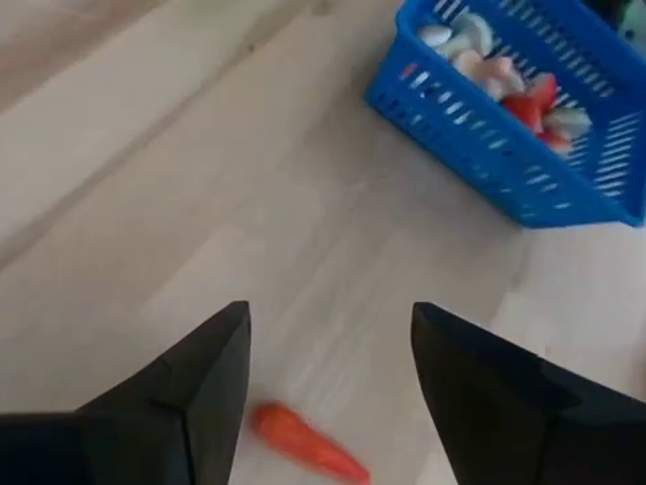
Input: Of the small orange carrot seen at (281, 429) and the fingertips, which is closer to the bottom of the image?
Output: The small orange carrot seen at (281, 429) is closer to the bottom edge than the fingertips.
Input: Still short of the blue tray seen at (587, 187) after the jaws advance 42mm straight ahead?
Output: yes
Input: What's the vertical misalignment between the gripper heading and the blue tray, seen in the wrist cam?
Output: 10mm up relative to the gripper axis.
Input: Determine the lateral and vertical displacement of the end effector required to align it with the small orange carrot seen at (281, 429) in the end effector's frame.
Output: 13mm left and 68mm down in the gripper frame.
